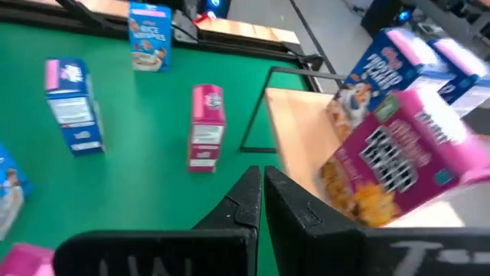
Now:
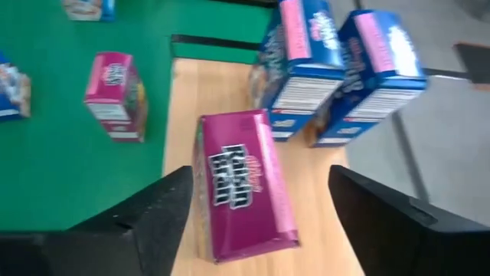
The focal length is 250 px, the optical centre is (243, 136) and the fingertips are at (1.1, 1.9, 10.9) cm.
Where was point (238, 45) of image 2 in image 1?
[317, 76]
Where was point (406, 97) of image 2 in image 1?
[488, 95]
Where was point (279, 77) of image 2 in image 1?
[395, 82]
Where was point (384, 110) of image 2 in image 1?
[469, 107]
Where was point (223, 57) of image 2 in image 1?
[302, 88]
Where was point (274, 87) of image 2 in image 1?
[393, 90]
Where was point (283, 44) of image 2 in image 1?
[401, 57]
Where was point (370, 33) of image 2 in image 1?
[450, 53]
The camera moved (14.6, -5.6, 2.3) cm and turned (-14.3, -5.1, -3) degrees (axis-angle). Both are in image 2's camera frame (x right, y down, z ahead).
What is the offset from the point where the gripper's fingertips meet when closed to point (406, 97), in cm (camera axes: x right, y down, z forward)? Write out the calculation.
Match in image 1: (488, 95)
Lens distortion: small
Without the rotation = (488, 95) rotated by (14.3, 5.1, 3) degrees = (562, 35)
Shift in x = 562 - 406 = 156 px
Pixels from centre = 562 - 243 = 319 px
Depth = (focal length * move right - pixels from centre * move ahead) / shift = (250 * 14.6 - 319 * 2.3) / 156 = (3650 - 733.7) / 156 = 2916.3 / 156 = 18.7 cm
Right of the camera ~ 12.4 cm
Down from the camera ~ -3.0 cm
From the fingertips = (right, down, depth) - fingertips = (12.4, -3.0, 18.7) - (1.1, 1.9, 10.9) = (11.3, -4.9, 7.8) cm
Is that point where the fingertips would close? no
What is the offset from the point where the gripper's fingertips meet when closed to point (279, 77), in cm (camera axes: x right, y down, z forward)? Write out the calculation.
Match in image 1: (395, 82)
Lens distortion: small
Without the rotation = (395, 82) rotated by (14.3, 5.1, 3) degrees = (448, 16)
Shift in x = 448 - 279 = 169 px
Pixels from centre = 448 - 243 = 205 px
Depth = (focal length * move right - pixels from centre * move ahead) / shift = (250 * 14.6 - 205 * 2.3) / 169 = (3650 - 471.5) / 169 = 3178.5 / 169 = 18.8 cm
Right of the camera = (x - centre x) * depth / focal length = (279 - 243) * 18.8 / 250 = 2.7 cm
Down from the camera = (y - centre y) * depth / focal length = (77 - 136) * 18.8 / 250 = -4.4 cm
From the fingertips = (right, down, depth) - fingertips = (2.7, -4.4, 18.8) - (1.1, 1.9, 10.9) = (1.6, -6.3, 7.9) cm
Is that point where the fingertips would close? no
